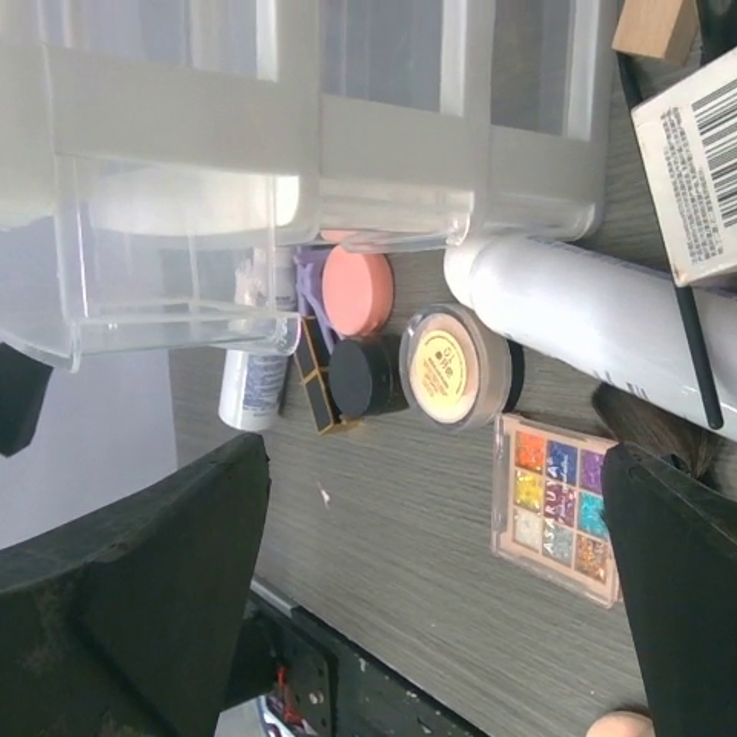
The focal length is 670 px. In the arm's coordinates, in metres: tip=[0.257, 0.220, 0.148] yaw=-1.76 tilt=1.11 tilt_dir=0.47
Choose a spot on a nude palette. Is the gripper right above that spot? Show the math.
Nude palette: at (547, 521)
Where the gripper would land: (676, 415)
Gap right in the image ≈ -0.081 m
Gap up in the image ≈ -0.060 m
Image right, in the arm's axes = (cos(yaw), sin(yaw)) = (cos(-1.76), sin(-1.76)) = (-0.188, -0.982)
Image up, in the arm's axes = (-sin(yaw), cos(yaw)) = (0.982, -0.188)
Move = gap right × image right + gap up × image up = -0.081 × (-0.188, -0.982) + (-0.060) × (0.982, -0.188) = (-0.044, 0.091) m
Goal = tip + move = (0.257, 0.220) + (-0.044, 0.091) = (0.213, 0.311) m
Length of the move = √((-0.044)² + 0.091²) = 0.101 m
Lined up (within 0.02 m)? 0.101 ≥ 0.02, so no
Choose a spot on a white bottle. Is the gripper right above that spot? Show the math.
White bottle: at (582, 306)
Where the gripper would land: (676, 415)
Gap right in the image ≈ -0.035 m
Gap up in the image ≈ 0.035 m
Image right, in the arm's axes = (cos(yaw), sin(yaw)) = (cos(-1.76), sin(-1.76)) = (-0.188, -0.982)
Image up, in the arm's axes = (-sin(yaw), cos(yaw)) = (0.982, -0.188)
Move = gap right × image right + gap up × image up = -0.035 × (-0.188, -0.982) + 0.035 × (0.982, -0.188) = (0.041, 0.028) m
Goal = tip + move = (0.257, 0.220) + (0.041, 0.028) = (0.298, 0.248) m
Length of the move = √(0.041² + 0.028²) = 0.050 m
Lined up (within 0.02 m)? 0.050 ≥ 0.02, so no
